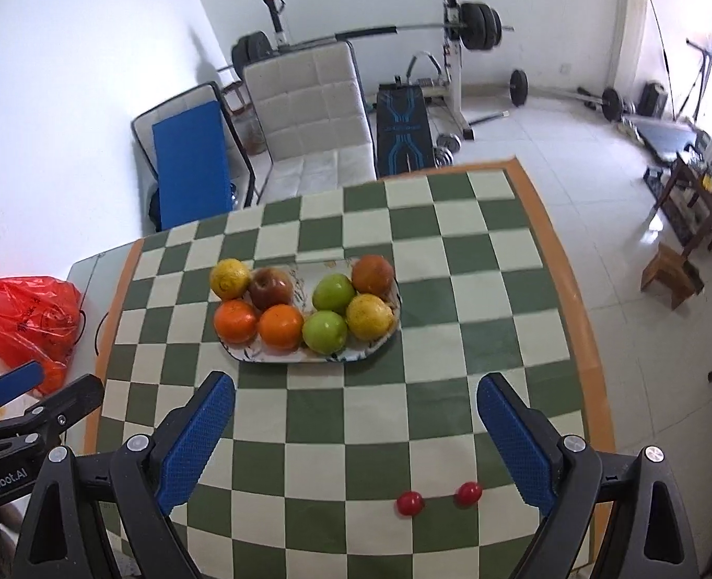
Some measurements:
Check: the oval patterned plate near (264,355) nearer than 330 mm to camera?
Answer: No.
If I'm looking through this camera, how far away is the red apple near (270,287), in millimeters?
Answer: Approximately 426 mm.
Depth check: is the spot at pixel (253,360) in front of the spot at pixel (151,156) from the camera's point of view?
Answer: Yes.
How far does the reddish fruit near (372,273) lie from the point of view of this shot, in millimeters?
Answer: Approximately 403 mm.
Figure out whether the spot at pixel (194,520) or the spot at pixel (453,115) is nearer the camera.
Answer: The spot at pixel (194,520).
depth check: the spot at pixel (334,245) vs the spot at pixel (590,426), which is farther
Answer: The spot at pixel (334,245).
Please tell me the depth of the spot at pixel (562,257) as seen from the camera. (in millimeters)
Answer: Approximately 432 mm.
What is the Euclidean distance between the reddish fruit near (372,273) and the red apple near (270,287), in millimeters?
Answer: Approximately 139 mm.
